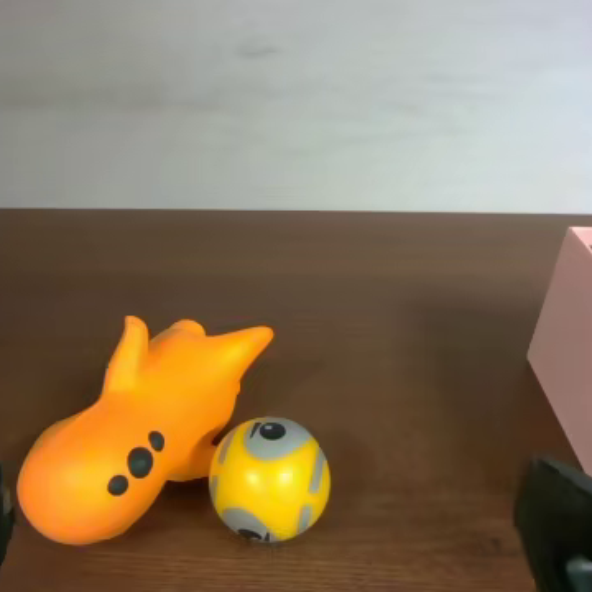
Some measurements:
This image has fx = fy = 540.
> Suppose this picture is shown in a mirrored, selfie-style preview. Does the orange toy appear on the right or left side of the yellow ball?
right
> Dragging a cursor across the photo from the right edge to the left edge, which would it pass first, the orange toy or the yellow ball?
the yellow ball
